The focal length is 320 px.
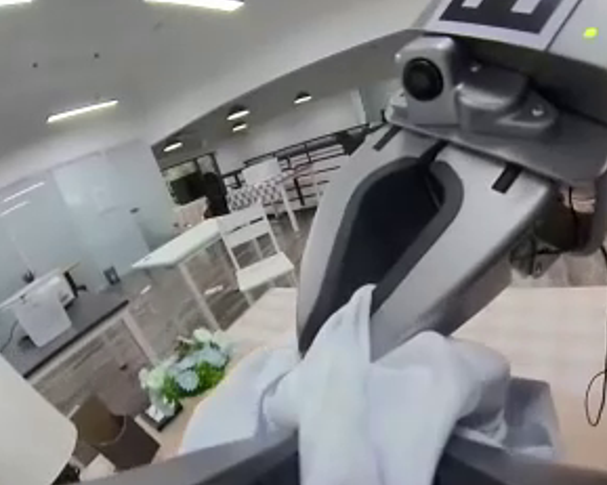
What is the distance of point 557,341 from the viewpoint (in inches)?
18.01

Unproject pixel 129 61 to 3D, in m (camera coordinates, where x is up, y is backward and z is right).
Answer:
(3.170, -4.911, -3.093)

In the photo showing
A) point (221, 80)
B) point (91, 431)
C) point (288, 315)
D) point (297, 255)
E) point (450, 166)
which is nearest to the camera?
point (450, 166)

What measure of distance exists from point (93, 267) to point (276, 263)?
4473 millimetres

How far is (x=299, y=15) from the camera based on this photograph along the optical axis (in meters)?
3.909

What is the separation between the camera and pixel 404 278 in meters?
0.120

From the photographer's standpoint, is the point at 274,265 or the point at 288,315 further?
the point at 274,265

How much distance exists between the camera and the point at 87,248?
505.3cm

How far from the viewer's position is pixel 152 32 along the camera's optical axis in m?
4.307

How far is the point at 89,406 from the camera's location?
0.517 meters

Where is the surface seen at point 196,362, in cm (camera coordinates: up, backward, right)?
(-21.5, -54.4, -19.9)

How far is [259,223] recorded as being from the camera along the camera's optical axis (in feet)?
7.933

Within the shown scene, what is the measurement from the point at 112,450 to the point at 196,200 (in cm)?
535.9

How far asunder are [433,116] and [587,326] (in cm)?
61.8

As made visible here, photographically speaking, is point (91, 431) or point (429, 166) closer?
point (429, 166)

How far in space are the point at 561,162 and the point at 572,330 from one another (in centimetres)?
58.2

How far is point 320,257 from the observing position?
0.146 m

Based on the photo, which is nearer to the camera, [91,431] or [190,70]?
[91,431]

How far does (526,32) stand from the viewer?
9.8cm

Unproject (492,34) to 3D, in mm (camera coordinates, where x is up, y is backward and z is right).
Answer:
(90, -106, 76)

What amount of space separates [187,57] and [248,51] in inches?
47.22

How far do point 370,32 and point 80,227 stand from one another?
5435 millimetres

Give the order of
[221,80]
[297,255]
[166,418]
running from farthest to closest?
[221,80], [297,255], [166,418]
